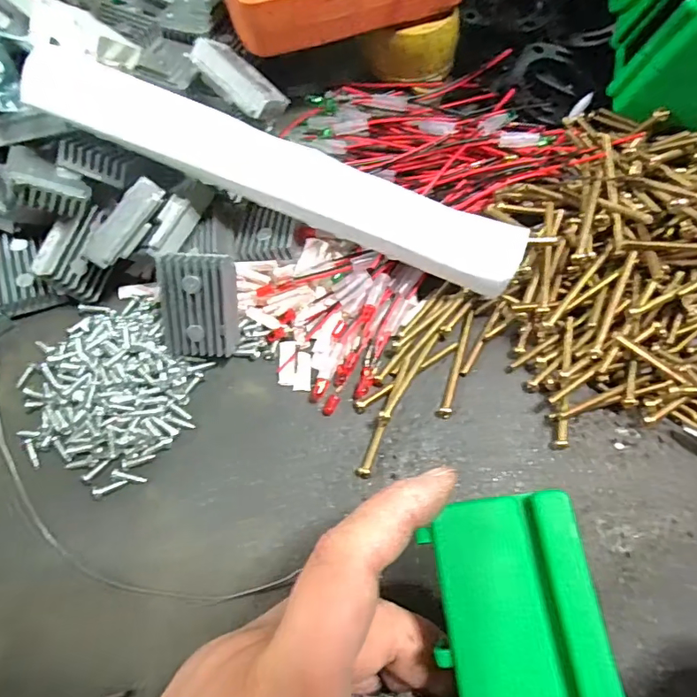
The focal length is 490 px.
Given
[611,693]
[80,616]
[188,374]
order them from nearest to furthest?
[611,693] → [80,616] → [188,374]

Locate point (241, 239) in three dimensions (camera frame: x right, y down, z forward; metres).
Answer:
(-0.053, -0.054, 0.244)

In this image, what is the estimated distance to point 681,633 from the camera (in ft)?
0.609

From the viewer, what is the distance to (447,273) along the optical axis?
9.07 inches

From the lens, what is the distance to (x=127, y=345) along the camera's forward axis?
0.237 metres

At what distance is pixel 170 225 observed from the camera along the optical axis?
23.5cm

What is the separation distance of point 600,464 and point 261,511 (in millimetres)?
145

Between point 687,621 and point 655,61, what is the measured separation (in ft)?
0.751

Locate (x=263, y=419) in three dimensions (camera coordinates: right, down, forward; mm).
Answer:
(-39, 33, 229)

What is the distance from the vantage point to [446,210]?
0.224 metres

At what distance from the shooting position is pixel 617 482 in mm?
204

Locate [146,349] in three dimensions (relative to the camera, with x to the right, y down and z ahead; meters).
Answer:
(-0.096, 0.001, 0.234)

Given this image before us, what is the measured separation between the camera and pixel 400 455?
0.218m

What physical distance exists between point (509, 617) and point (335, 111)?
263 mm

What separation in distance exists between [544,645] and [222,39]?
31.8 cm

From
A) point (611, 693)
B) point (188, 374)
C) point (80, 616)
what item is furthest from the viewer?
point (188, 374)

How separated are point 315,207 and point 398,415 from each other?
0.332ft

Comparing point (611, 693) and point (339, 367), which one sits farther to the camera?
point (339, 367)

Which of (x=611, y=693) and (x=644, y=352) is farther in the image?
(x=644, y=352)

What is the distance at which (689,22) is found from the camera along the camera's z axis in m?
0.199

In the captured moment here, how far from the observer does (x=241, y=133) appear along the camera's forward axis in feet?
0.712

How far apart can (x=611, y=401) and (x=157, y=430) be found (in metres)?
0.200

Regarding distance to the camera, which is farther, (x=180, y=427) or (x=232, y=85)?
(x=232, y=85)
